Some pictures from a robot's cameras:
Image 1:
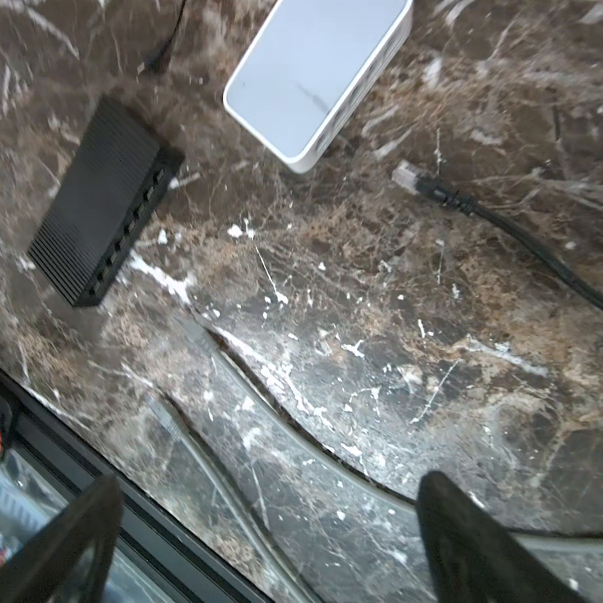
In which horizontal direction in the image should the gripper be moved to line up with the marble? Right.
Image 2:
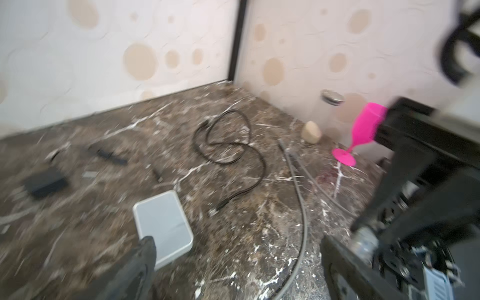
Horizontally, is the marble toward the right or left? Left.
